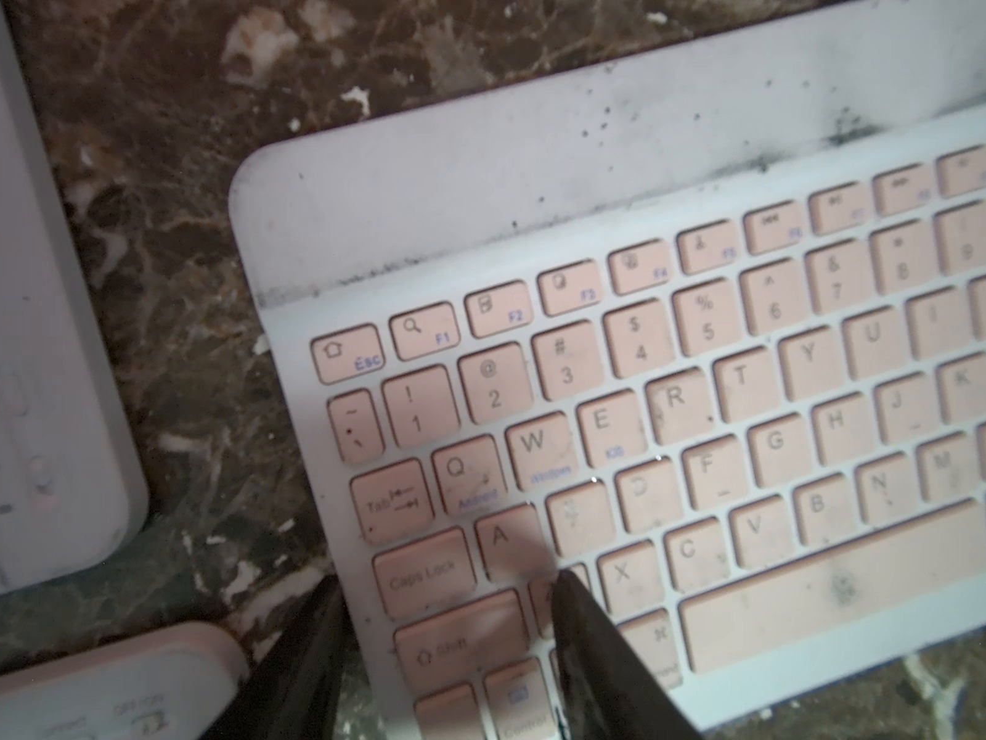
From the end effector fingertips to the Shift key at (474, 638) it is 0.010 m.
